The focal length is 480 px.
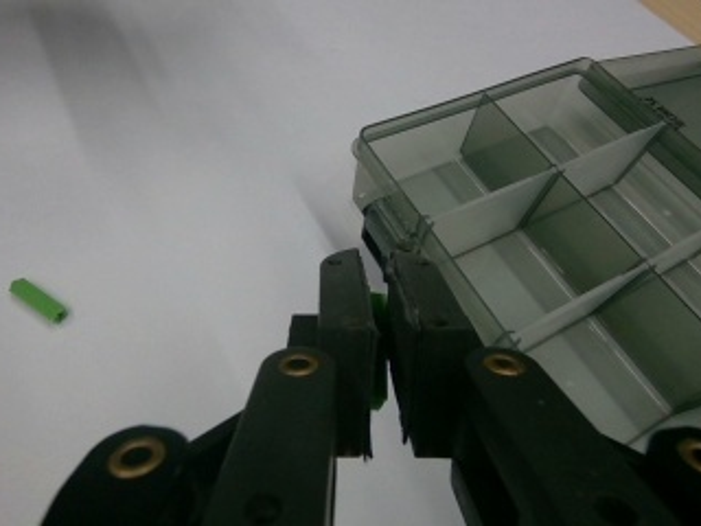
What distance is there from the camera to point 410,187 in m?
0.229

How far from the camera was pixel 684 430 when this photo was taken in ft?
0.204

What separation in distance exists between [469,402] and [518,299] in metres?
0.144

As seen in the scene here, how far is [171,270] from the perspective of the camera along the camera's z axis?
19.3 centimetres

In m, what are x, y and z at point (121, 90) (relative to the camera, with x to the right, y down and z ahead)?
(-0.120, -0.090, 0.243)

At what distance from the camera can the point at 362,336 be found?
77 mm

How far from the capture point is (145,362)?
0.566ft

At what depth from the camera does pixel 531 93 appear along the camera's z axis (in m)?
0.227

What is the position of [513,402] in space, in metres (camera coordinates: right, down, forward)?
(0.021, 0.018, 0.063)

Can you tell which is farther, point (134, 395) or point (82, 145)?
point (82, 145)

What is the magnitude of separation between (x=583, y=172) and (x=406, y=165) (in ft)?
0.249

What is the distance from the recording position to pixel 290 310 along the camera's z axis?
19.0 cm

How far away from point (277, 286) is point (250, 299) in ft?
0.039

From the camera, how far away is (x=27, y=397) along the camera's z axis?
6.36 inches

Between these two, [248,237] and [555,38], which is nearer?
[248,237]

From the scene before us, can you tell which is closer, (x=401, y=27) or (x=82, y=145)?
(x=82, y=145)

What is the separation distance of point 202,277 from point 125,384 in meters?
0.050

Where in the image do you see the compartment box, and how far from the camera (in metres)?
[570,253], 0.199 metres
